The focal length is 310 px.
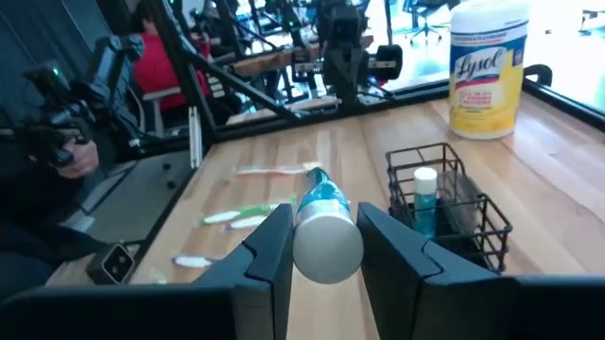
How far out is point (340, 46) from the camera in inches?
19.86

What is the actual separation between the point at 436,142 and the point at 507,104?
0.399 ft

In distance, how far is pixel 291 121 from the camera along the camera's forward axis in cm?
75.7

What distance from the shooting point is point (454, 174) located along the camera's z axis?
1.046 feet

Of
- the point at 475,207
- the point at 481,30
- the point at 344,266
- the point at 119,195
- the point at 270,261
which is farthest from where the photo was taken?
the point at 119,195

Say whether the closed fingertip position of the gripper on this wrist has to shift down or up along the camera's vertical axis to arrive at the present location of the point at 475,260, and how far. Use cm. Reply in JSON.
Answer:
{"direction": "down", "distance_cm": 7.8}

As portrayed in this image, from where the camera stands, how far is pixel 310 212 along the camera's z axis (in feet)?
0.326

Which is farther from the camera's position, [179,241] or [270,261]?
[179,241]

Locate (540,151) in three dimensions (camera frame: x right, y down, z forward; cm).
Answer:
(36.4, -2.4, 46.3)

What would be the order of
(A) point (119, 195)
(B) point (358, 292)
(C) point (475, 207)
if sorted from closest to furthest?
(C) point (475, 207) → (B) point (358, 292) → (A) point (119, 195)

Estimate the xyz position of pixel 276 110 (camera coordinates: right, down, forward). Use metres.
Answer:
(-0.058, -0.139, 0.743)

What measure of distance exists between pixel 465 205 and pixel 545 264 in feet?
0.371

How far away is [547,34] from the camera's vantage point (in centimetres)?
308.6

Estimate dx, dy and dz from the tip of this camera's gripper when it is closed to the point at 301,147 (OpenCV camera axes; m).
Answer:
(-0.009, -0.061, 0.553)

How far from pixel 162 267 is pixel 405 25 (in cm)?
405.0

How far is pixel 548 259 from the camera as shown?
1.034 ft

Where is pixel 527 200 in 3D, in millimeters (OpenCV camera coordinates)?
(290, 42, 388)

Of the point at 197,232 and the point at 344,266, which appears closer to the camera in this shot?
the point at 344,266

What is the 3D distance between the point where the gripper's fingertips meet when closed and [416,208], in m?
0.255

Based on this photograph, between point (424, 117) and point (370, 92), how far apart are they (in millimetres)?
162

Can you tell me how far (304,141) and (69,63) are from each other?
9.669ft

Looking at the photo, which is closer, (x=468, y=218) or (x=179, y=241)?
(x=468, y=218)

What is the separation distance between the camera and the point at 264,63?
65.77 inches

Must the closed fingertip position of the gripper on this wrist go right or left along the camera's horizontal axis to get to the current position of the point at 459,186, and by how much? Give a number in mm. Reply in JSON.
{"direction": "right", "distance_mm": 149}

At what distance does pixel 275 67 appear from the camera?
1.684 meters

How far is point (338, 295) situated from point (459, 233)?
0.143 metres

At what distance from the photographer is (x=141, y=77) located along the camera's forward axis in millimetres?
2032
